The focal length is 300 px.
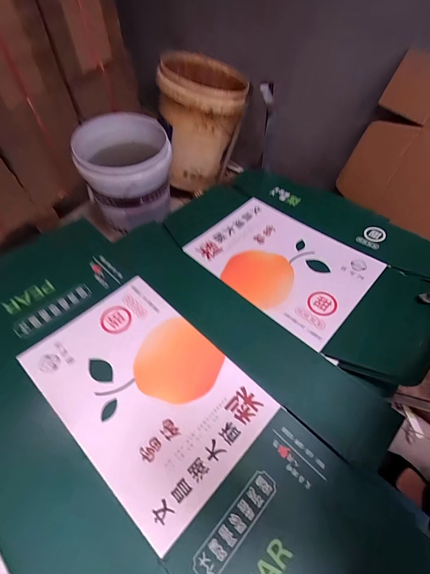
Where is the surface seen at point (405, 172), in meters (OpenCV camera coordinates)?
(0.670, -0.402, 1.050)

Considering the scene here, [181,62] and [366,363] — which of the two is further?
[181,62]

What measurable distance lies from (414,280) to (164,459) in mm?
654

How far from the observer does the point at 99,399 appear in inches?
21.54

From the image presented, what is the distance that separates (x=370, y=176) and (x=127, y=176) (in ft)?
2.746

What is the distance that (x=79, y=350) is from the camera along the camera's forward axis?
1.959 ft

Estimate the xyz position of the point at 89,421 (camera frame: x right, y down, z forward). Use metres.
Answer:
(-0.221, 0.236, 0.525)

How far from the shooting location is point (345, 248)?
2.527ft

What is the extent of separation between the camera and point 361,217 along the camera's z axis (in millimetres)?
812

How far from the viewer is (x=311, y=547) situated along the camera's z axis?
50.5 cm

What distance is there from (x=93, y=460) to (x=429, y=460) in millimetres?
841

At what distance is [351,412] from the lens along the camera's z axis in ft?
1.786

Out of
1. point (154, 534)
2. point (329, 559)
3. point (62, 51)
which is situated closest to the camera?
point (154, 534)

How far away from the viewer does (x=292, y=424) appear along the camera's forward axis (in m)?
0.541

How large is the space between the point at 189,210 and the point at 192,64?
22.20 inches

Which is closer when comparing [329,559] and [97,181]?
[329,559]

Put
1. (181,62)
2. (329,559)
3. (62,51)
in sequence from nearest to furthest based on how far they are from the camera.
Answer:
(329,559)
(62,51)
(181,62)

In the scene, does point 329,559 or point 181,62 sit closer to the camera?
point 329,559

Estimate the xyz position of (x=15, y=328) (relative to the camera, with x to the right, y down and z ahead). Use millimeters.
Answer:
(-410, 85, 614)

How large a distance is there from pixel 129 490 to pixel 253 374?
0.282 metres

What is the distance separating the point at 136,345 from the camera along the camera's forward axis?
0.620 m

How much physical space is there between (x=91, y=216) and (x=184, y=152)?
17.60 inches

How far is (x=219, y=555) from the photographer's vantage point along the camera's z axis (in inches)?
17.03
